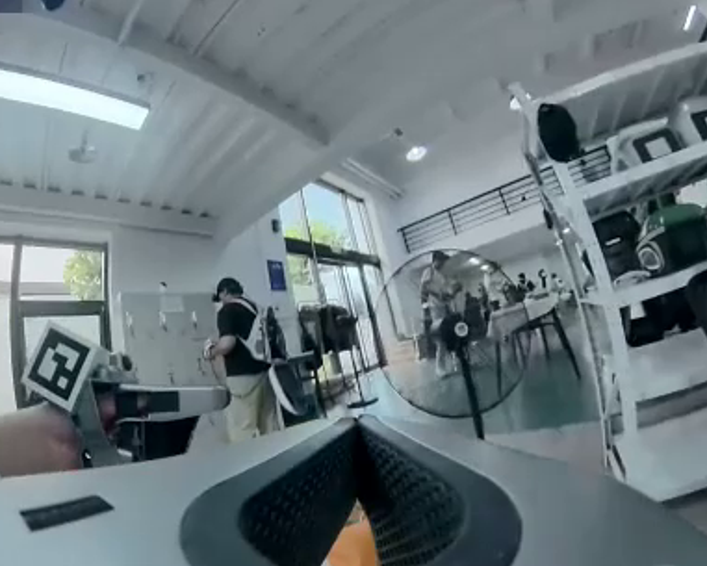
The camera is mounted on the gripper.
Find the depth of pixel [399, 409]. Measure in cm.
Depth: 276.3 cm.

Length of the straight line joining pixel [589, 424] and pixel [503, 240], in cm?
626.7 cm or so.

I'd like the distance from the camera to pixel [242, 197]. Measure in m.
That's 2.927 m.

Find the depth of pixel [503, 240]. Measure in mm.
Maybe 6659 mm.

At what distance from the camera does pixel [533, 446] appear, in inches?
That's 56.3 in.

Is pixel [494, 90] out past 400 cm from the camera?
Yes

